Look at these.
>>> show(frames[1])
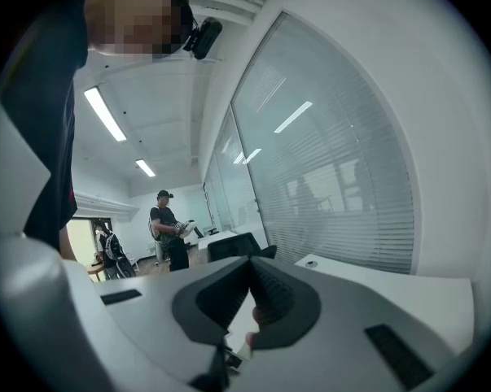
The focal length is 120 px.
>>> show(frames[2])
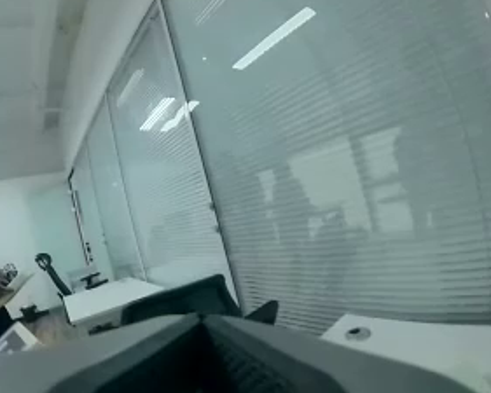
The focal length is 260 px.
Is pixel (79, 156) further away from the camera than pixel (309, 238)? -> Yes
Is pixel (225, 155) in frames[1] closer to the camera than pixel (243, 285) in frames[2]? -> No
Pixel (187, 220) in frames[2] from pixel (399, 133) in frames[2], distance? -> About 1.03 m
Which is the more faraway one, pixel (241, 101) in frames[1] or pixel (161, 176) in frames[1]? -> Pixel (161, 176) in frames[1]
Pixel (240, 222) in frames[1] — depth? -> About 1.77 m
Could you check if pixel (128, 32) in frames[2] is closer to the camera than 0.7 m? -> No
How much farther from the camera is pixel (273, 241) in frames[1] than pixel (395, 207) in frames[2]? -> 0.44 m
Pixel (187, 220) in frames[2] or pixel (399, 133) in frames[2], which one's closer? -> Pixel (399, 133) in frames[2]
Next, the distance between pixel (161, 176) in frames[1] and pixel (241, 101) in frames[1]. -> About 4.53 m
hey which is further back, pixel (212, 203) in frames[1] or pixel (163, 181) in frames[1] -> Pixel (163, 181) in frames[1]
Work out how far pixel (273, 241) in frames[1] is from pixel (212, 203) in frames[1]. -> About 2.90 m
